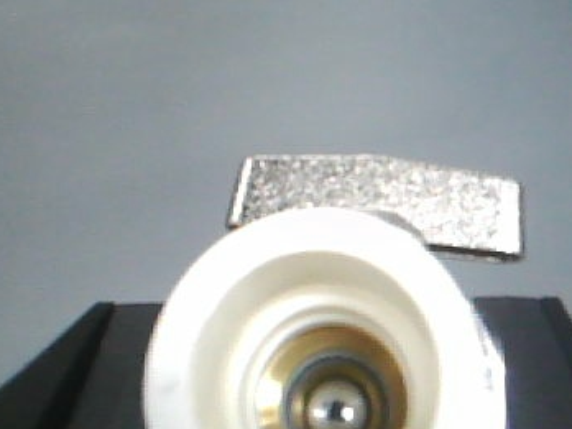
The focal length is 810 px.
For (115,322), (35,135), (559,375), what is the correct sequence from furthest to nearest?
(35,135), (115,322), (559,375)

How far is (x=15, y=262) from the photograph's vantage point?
1477 millimetres

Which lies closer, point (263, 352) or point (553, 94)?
point (263, 352)

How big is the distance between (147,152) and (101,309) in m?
1.54

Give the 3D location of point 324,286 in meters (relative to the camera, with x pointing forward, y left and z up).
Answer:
(0.120, -0.006, -0.010)

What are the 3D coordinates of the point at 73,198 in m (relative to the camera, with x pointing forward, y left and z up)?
(1.576, 0.406, 0.033)

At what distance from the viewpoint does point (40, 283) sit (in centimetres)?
144.7

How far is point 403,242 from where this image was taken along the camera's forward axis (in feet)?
0.39

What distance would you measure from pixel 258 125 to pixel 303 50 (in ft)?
0.93

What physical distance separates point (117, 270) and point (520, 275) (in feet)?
2.35

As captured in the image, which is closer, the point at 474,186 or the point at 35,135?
the point at 474,186

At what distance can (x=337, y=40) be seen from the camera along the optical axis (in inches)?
75.64

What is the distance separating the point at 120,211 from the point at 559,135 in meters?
0.93

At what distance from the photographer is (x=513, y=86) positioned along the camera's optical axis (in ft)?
5.97

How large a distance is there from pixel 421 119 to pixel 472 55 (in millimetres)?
272

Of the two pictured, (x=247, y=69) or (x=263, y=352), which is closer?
(x=263, y=352)

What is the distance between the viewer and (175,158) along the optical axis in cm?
165.6

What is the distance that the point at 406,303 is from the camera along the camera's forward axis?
114 millimetres

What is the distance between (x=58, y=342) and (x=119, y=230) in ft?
4.68

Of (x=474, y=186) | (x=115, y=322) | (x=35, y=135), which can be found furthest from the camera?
(x=35, y=135)

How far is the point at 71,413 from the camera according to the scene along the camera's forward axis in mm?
114

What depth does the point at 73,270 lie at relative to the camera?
1.47 m

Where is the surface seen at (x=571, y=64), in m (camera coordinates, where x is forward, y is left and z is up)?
(1.874, -0.674, 0.352)
